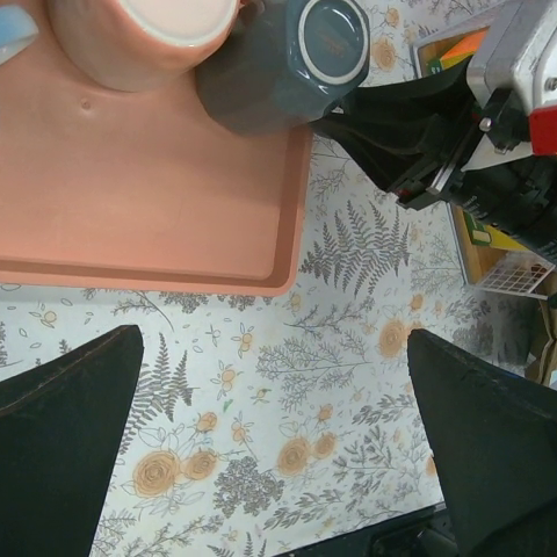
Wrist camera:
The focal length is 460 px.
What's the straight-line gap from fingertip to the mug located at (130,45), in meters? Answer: approx. 0.173 m
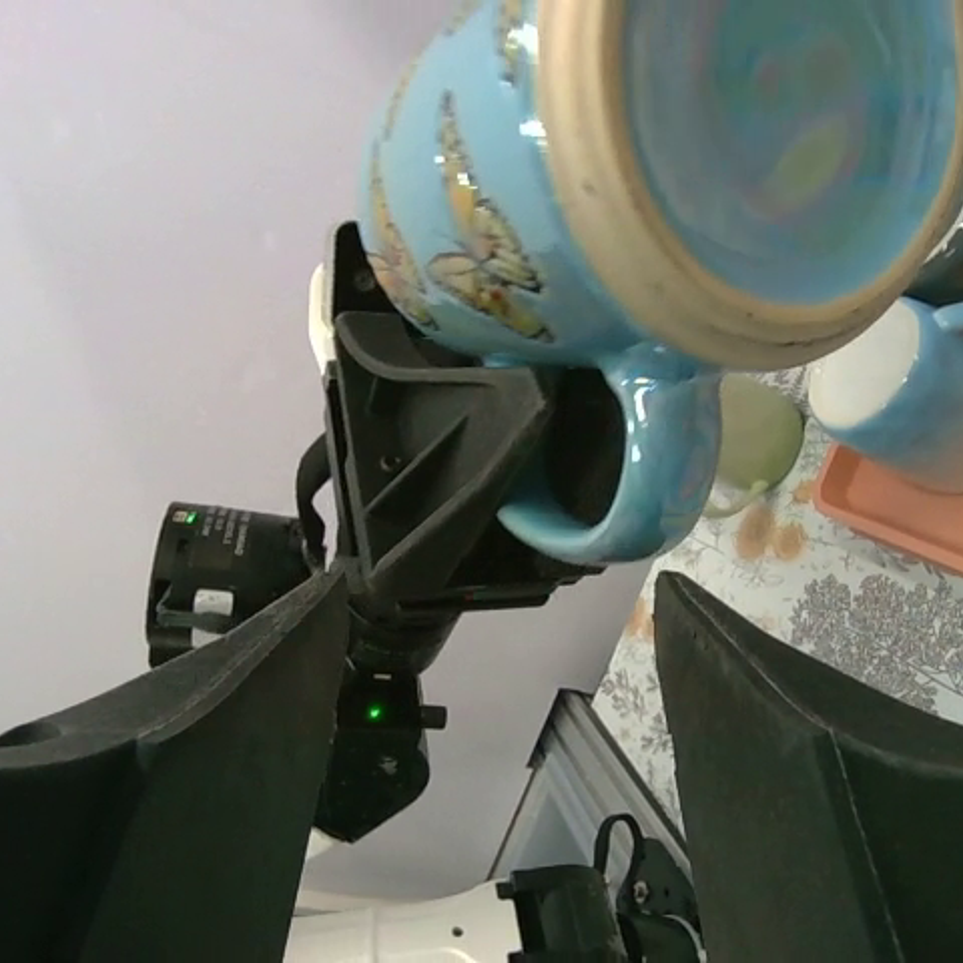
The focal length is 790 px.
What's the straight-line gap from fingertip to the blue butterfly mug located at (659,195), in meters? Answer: approx. 0.076 m
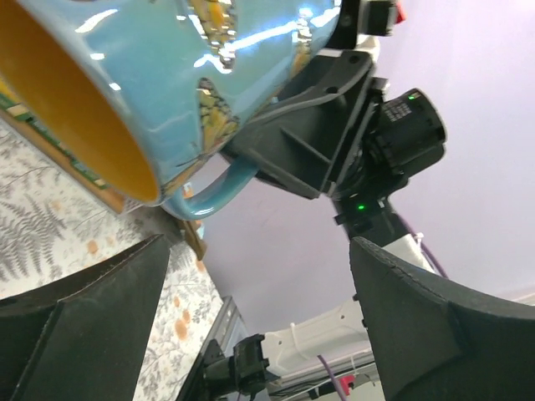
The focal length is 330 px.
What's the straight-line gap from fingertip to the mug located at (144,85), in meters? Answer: approx. 0.088 m
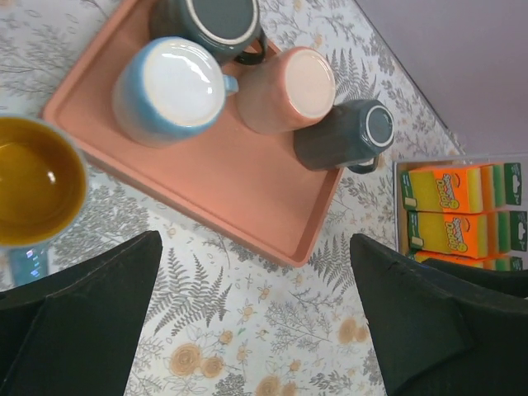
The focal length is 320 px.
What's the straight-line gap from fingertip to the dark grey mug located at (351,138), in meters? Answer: approx. 0.257 m
